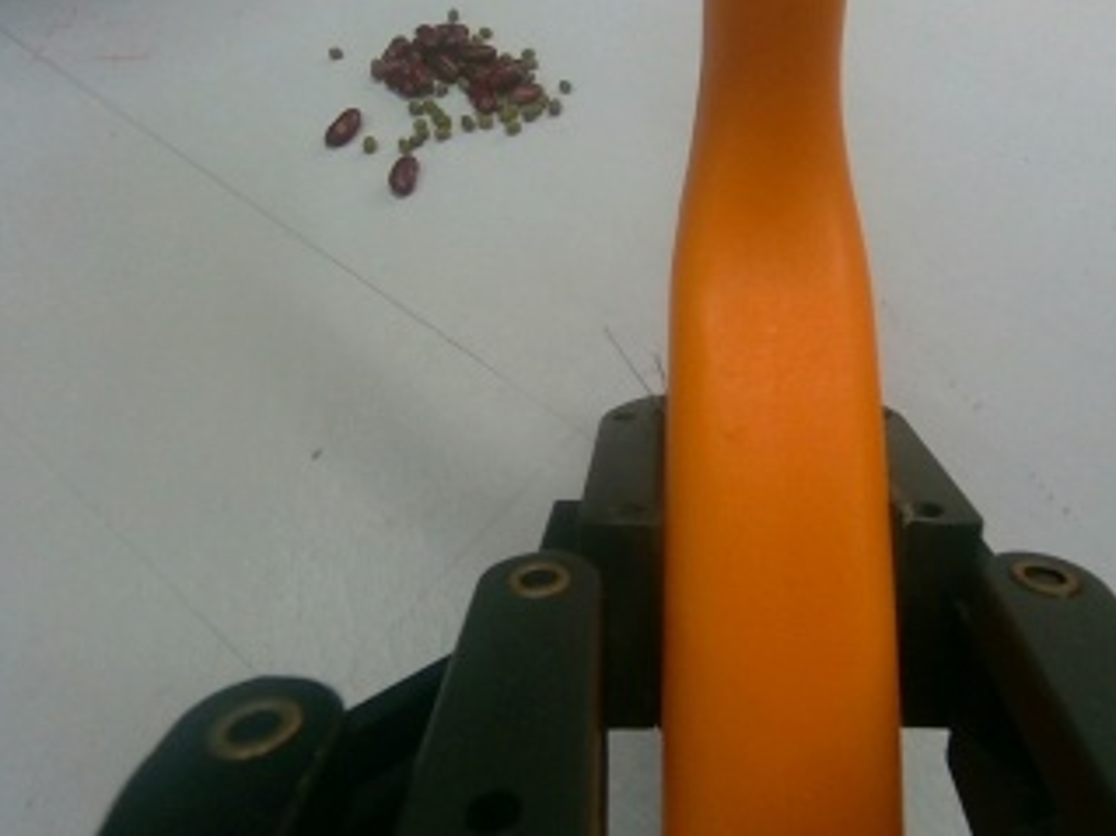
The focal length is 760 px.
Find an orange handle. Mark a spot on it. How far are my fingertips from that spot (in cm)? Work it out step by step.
Where the fingertips would meet: at (737, 474), depth ≈ 11.2 cm
Orange handle: at (778, 596), depth ≈ 7.4 cm
Forward = object depth - fingertip depth = 7.4 - 11.2 = -3.8 cm
Right of the fingertips ≈ 0.1 cm
Down from the fingertips ≈ 0.9 cm
Distance = sqrt(forward^2 + right^2 + down^2) = sqrt((-3.8)^2 + 0.1^2 + 0.9^2) = 3.9 cm
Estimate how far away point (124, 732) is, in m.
0.164
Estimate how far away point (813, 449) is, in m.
0.079
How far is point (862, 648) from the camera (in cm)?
7.2
